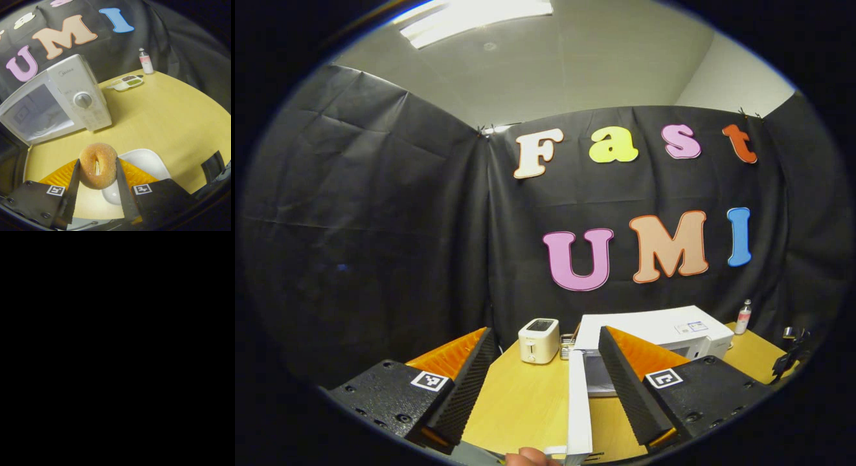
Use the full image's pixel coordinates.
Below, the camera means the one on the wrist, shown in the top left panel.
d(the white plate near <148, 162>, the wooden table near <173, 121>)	15.3 cm
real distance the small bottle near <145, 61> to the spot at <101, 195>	67.9 cm
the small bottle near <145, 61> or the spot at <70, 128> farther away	the small bottle near <145, 61>
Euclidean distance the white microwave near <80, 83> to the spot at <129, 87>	32.1 cm
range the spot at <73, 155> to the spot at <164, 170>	25.7 cm
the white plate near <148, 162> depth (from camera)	20.4 cm
